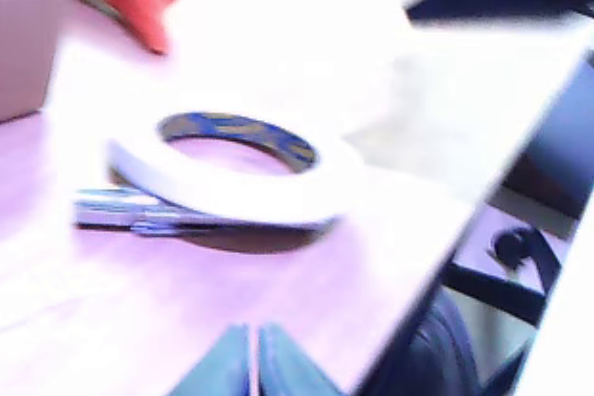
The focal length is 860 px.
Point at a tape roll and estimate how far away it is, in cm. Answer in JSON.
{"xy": [311, 196], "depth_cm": 37.0}
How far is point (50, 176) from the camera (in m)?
0.378
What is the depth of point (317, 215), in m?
0.366
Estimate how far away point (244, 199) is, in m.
0.355
